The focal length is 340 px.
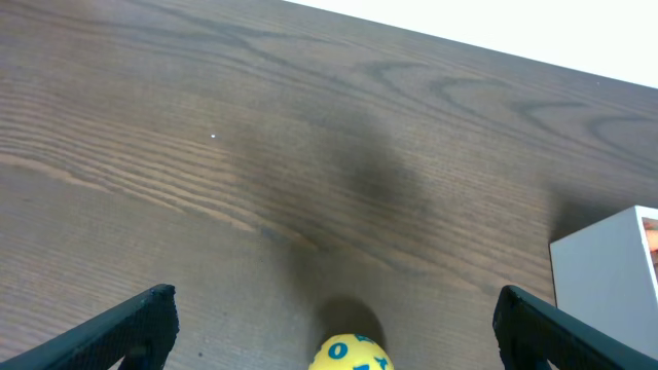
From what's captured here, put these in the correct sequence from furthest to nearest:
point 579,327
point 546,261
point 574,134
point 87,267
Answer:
point 574,134 > point 546,261 > point 87,267 > point 579,327

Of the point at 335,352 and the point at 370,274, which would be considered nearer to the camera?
the point at 335,352

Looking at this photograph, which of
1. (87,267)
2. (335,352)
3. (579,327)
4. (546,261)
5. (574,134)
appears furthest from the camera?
(574,134)

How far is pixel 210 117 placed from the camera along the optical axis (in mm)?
379

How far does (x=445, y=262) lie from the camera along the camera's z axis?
32.7 cm

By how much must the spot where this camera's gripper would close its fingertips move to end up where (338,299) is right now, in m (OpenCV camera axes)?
(0.006, 0.069, 0.206)

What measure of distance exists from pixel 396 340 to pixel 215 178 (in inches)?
9.21

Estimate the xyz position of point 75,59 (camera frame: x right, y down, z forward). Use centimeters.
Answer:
(-31.2, -15.3, 39.9)

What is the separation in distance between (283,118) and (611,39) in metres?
0.422

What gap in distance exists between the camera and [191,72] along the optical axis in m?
0.406

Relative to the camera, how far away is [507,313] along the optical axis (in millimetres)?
89

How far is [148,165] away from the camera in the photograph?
34.4cm

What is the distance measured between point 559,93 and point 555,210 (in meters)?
0.184

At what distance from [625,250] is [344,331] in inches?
9.20

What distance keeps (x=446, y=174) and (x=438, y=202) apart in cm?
3.9

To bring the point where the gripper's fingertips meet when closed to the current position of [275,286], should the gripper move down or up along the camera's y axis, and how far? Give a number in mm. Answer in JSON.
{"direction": "down", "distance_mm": 57}

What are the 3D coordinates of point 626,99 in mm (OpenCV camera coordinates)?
(404, -119, 454)

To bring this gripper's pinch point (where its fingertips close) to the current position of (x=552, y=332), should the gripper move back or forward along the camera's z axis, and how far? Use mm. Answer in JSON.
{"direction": "back", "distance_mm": 24}

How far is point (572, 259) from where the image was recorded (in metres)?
0.310

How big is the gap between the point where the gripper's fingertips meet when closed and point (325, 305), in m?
0.216

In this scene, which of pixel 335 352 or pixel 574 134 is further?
pixel 574 134

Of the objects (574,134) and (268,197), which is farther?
(574,134)

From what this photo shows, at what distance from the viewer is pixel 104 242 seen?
0.305m

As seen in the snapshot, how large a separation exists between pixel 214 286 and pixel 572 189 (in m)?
0.398

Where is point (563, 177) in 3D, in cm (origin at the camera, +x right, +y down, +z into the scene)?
(26.9, -1.0, 38.6)

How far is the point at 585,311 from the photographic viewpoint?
0.286 metres

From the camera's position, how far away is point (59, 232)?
11.99 inches
